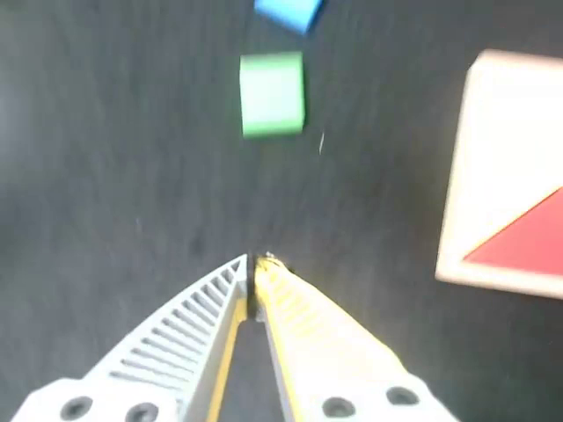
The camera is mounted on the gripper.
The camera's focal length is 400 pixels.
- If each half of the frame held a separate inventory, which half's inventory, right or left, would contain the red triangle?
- Right.
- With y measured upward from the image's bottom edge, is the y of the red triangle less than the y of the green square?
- Yes.
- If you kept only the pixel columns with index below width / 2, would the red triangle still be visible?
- No.
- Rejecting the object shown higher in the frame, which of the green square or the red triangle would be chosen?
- The red triangle.
